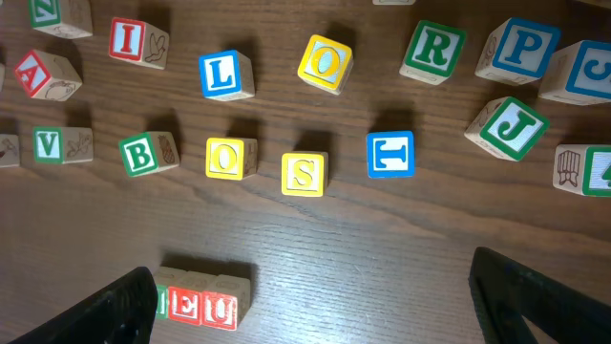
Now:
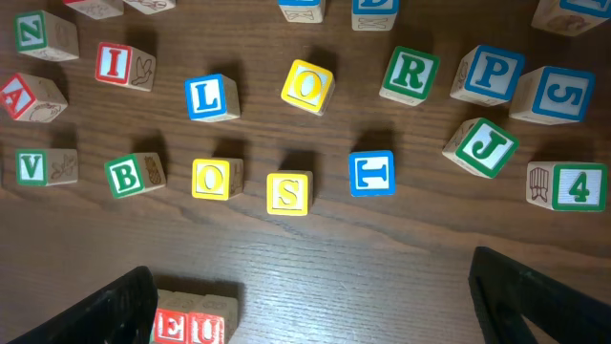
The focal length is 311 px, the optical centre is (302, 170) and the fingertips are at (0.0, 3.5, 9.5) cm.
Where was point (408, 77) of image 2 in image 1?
[431, 53]
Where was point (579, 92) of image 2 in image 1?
out of view
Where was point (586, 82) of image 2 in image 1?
out of view
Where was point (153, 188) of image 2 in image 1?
[166, 168]
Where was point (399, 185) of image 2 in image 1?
[418, 168]
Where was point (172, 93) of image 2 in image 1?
[185, 71]
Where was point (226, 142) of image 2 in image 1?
[241, 122]
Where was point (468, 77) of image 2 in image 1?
[496, 53]
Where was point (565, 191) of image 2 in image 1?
[598, 176]
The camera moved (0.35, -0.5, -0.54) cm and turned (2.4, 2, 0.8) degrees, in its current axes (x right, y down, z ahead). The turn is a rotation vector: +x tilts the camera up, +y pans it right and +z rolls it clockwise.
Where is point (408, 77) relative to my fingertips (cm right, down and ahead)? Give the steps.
Match in image 1: (431, 53)
Lens distortion: small
With the camera's turn undone = (431, 53) rotated by (-2.4, -2, -0.8) degrees = (415, 67)
Shift in y = 67 - 77 = -10 px
Pixels from centre = 67 - 170 = -103 px
Depth = (focal length * move down - pixels from centre * move ahead) / shift = (311 * (-0.5) - (-103) * (-0.54)) / (-10) = (-155.5 - 55.62) / (-10) = -211.12 / (-10) = 21.1 cm
Right of the camera = (x - centre x) * depth / focal length = (408 - 302) * 21.1 / 311 = 7.2 cm
Down from the camera = (y - centre y) * depth / focal length = (77 - 170) * 21.1 / 311 = -6.3 cm
From the fingertips = (right, down, depth) - fingertips = (7.2, -6.3, 21.1) - (0.0, 3.5, 9.5) = (7.2, -9.8, 11.6) cm
Would closing now pinch that exact spot? no
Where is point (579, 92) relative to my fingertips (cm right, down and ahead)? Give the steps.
Match in image 1: out of view, so can't triangulate
Estimated depth ~ 18.9 cm
Right of the camera ~ 17.0 cm
Down from the camera ~ -4.8 cm
From the fingertips = (right, down, depth) - fingertips = (17.0, -4.8, 18.9) - (0.0, 3.5, 9.5) = (17.0, -8.3, 9.4) cm
Would closing now pinch that exact spot? no
